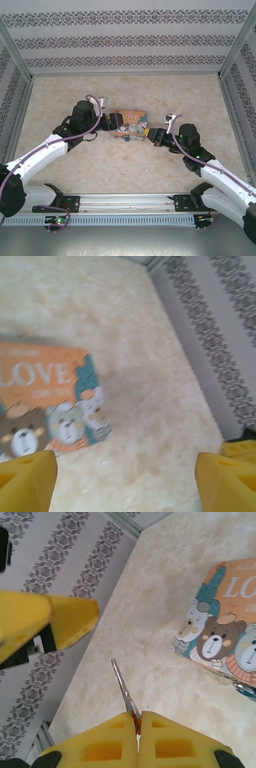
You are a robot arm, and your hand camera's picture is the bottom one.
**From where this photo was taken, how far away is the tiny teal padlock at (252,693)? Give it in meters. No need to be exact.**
The camera is 0.24 meters from the tiny teal padlock at (252,693).

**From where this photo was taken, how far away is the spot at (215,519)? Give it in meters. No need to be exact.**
The camera is 0.47 meters from the spot at (215,519).

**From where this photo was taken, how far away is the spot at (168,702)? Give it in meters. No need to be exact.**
The camera is 0.36 meters from the spot at (168,702).

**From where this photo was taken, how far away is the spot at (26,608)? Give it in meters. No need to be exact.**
The camera is 0.15 meters from the spot at (26,608).

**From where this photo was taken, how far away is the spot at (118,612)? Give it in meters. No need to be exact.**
The camera is 0.66 meters from the spot at (118,612).

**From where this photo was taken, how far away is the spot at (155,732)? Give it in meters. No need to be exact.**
The camera is 0.07 meters from the spot at (155,732).

